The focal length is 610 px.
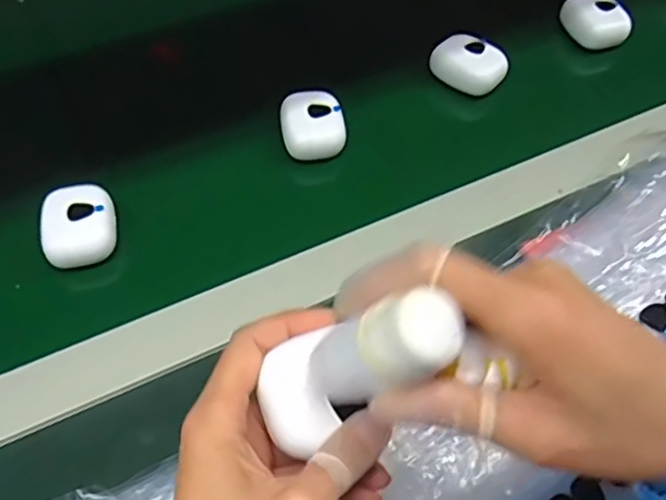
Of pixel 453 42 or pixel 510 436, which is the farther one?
pixel 453 42

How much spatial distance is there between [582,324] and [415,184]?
0.37 m

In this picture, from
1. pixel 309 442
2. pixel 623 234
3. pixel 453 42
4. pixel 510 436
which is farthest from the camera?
pixel 453 42

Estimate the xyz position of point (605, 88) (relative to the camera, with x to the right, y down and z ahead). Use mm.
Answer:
(247, -147, 575)

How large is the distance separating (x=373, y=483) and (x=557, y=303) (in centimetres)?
10.7

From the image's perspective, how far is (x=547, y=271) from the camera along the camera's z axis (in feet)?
0.66

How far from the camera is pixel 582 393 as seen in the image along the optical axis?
0.618 ft

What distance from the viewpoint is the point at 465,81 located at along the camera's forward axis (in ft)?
1.67

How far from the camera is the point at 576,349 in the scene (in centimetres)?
18.8

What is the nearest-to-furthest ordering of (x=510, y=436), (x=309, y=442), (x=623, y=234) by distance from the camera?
(x=510, y=436) → (x=309, y=442) → (x=623, y=234)

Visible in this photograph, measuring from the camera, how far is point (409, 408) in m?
0.20

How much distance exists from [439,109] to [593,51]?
151mm

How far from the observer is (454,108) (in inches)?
20.99

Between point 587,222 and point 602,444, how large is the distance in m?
0.23

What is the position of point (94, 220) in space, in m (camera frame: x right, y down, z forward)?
(-0.158, -0.019, 0.398)

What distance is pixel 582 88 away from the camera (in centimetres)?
58.8

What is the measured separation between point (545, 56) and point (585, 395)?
1.626ft

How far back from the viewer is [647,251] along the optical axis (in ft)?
1.21

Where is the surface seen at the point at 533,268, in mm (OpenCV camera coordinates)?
(64, 6, 201)

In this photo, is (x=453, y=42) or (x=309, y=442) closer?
(x=309, y=442)

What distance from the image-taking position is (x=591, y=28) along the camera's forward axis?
546mm

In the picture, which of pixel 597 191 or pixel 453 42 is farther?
pixel 453 42

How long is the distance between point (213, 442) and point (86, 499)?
0.13 meters
